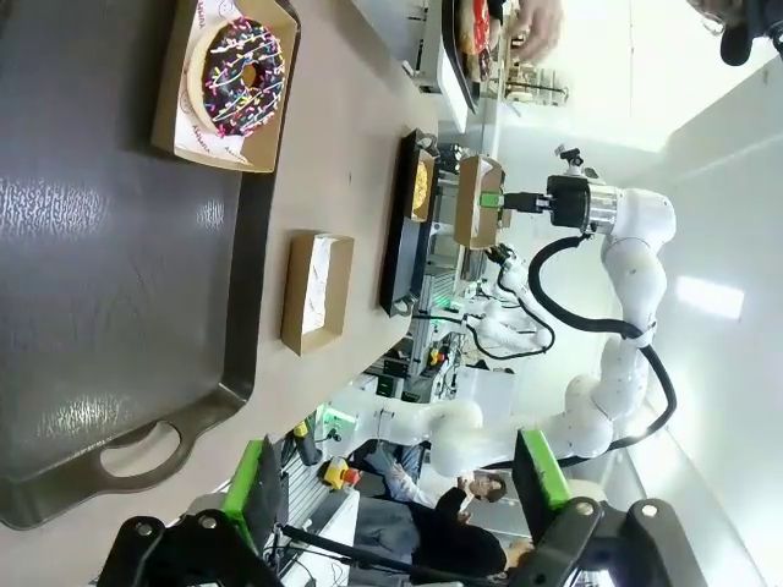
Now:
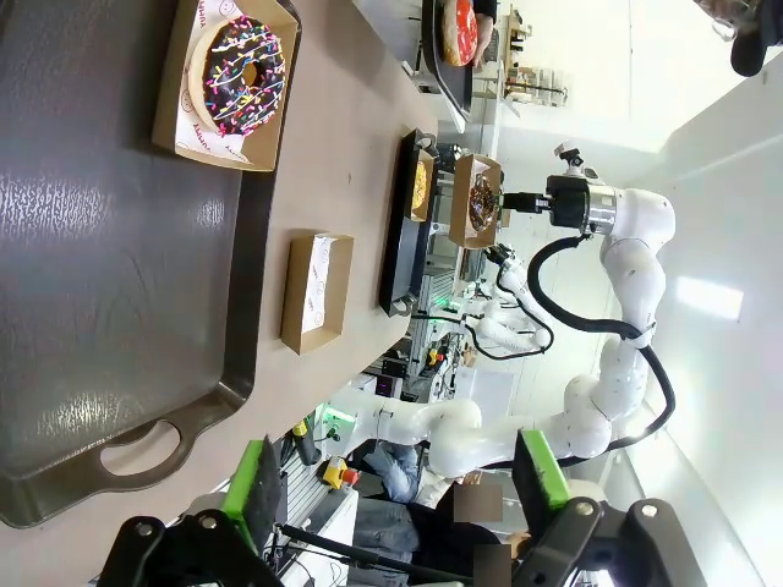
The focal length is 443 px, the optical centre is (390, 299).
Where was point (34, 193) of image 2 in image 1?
[33, 196]
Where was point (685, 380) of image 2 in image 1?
[686, 381]
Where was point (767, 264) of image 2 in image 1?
[768, 264]
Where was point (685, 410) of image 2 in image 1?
[686, 410]
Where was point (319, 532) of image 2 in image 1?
[320, 533]
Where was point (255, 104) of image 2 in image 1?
[254, 105]
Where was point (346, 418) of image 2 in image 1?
[347, 419]
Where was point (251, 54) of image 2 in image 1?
[250, 55]
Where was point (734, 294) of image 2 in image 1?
[735, 293]
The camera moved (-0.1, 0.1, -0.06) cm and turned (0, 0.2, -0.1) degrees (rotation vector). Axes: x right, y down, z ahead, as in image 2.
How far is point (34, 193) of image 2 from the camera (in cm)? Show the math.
In image 1: (33, 196)
Lens distortion: too large to triangulate
Depth by eye ≈ 18.4 cm
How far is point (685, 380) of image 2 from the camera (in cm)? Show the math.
In image 1: (686, 381)
Lens distortion: too large to triangulate
Depth by eye ≈ 270.0 cm
